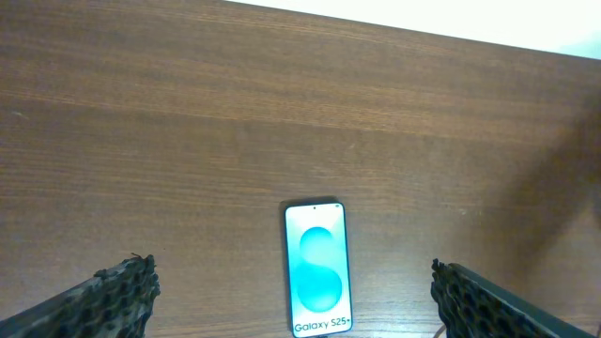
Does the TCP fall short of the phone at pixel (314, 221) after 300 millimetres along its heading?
Nope
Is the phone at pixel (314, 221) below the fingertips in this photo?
Nope
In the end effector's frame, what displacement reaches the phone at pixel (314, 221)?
Right 1.5 centimetres; down 14.6 centimetres; forward 23.4 centimetres
